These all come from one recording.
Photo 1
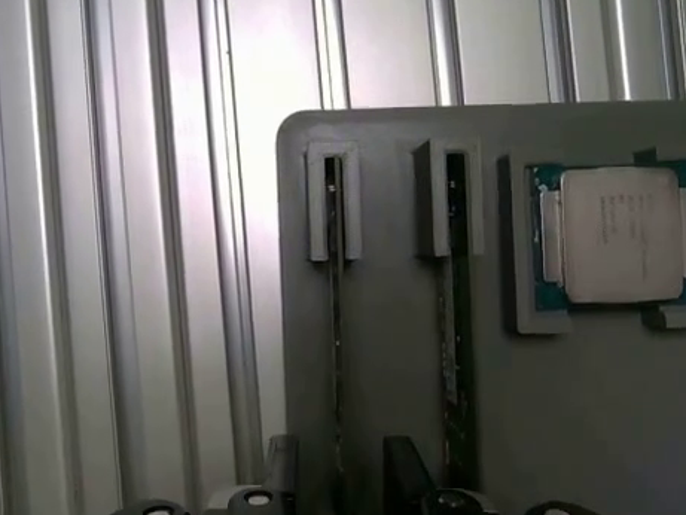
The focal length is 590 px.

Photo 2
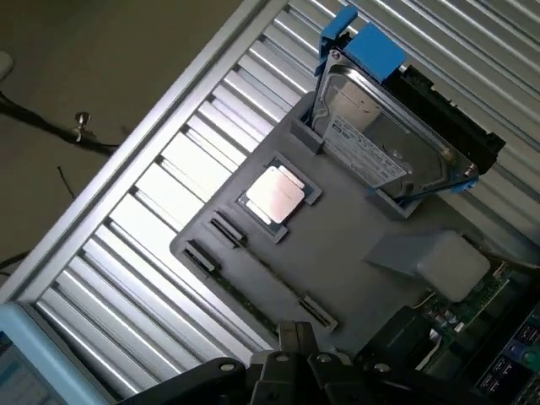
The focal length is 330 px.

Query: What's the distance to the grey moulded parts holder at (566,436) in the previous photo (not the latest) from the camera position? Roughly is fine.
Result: 201 mm
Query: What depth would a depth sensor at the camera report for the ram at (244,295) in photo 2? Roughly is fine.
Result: 306 mm
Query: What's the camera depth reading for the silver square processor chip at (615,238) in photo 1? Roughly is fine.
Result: 188 mm
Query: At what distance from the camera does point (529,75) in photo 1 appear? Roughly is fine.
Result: 206 mm
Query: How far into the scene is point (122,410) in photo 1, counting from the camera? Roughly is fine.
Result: 197 mm
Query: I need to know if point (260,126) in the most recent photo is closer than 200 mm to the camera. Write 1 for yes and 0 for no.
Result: 0
